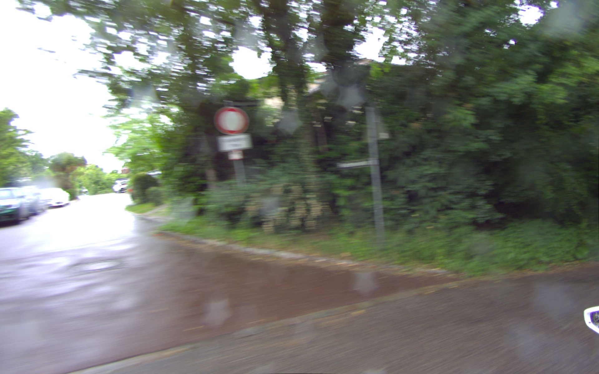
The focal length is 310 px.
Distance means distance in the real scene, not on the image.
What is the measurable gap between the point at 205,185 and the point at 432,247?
639 cm

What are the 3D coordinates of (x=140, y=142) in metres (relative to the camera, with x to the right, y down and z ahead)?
(-6.76, -1.88, 12.90)

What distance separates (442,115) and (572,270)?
3900mm

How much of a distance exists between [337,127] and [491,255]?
408 cm

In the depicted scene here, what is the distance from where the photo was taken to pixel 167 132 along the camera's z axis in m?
9.00

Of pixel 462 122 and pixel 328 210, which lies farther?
pixel 328 210

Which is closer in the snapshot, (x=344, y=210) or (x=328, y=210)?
(x=344, y=210)

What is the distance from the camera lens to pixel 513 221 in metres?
7.69

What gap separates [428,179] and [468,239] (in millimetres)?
1403

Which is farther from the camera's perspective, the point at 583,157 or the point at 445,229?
the point at 583,157

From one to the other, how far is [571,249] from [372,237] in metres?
4.87

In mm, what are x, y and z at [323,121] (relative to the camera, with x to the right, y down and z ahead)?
(519, -1572, 7441)

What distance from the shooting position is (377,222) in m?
6.07

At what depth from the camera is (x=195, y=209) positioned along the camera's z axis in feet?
27.8

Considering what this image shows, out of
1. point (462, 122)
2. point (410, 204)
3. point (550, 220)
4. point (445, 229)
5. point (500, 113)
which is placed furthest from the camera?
point (550, 220)

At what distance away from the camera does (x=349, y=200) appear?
23.7 feet

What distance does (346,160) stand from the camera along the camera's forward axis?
6744mm

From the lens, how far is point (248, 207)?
650cm

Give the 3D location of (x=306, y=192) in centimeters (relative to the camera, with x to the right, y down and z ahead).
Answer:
(11, 6, 647)

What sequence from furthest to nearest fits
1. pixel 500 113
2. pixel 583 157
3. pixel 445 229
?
pixel 583 157 → pixel 445 229 → pixel 500 113

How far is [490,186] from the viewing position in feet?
24.3

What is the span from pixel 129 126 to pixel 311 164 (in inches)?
421

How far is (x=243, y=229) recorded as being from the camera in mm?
6638
